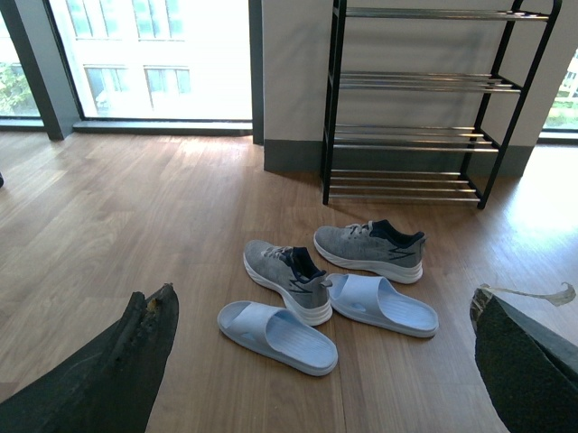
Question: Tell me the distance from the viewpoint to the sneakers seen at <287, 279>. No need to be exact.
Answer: 0.73m

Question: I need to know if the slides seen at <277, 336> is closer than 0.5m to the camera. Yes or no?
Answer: no

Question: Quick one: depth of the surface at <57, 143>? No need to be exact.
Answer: 1.57m

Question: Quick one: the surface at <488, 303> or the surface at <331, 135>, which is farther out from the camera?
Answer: the surface at <331, 135>

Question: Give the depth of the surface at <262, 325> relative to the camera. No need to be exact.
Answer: 0.64m

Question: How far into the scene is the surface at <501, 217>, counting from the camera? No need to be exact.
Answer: 1.02m

